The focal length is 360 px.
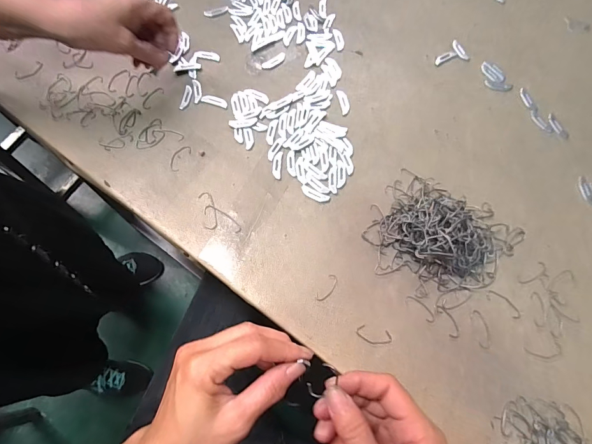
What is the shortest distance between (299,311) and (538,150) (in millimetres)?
355

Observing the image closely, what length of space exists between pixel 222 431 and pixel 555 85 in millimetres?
573

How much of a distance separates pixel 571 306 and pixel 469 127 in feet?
0.767

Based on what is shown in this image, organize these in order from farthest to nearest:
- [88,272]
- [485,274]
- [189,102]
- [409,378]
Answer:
[88,272], [189,102], [485,274], [409,378]

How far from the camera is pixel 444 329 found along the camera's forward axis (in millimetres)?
384

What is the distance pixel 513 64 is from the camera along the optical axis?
1.679 feet

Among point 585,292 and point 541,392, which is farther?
point 585,292

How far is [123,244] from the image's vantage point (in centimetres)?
110.8

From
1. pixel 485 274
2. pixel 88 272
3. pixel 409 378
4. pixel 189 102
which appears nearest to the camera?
pixel 409 378

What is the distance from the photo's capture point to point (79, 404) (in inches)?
41.06

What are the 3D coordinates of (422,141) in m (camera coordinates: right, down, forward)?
(0.156, -0.100, 0.463)

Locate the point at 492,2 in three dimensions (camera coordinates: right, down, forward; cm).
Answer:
(27.9, -31.3, 54.8)

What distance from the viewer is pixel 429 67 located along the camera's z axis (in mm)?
502

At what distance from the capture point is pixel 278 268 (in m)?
0.394

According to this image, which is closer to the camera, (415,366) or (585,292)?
(415,366)

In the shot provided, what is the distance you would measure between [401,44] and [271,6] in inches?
7.46

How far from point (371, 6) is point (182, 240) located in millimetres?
424

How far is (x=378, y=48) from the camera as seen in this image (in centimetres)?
50.6

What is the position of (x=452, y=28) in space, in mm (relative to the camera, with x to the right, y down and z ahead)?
(215, -267, 525)

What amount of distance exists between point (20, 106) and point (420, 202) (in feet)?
1.664

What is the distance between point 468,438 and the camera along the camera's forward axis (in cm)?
35.0

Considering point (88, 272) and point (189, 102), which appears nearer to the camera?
point (189, 102)

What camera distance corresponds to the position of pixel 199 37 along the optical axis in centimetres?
49.4
